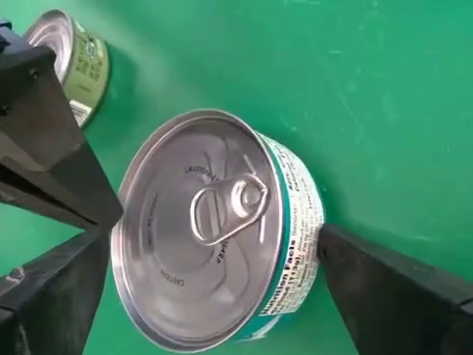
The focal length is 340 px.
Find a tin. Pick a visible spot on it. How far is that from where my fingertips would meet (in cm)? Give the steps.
Where the fingertips would meet: at (221, 241), depth: about 10.9 cm
Tin: at (201, 228), depth: about 11.9 cm
Forward = object depth - fingertip depth = 11.9 - 10.9 = 1.0 cm
Right of the fingertips: about -0.6 cm
Down from the fingertips: about -0.3 cm
Distance = sqrt(forward^2 + right^2 + down^2) = sqrt(1.0^2 + (-0.6)^2 + (-0.3)^2) = 1.2 cm
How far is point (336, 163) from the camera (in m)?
0.126
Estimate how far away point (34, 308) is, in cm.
6.2
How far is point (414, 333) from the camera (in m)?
0.069
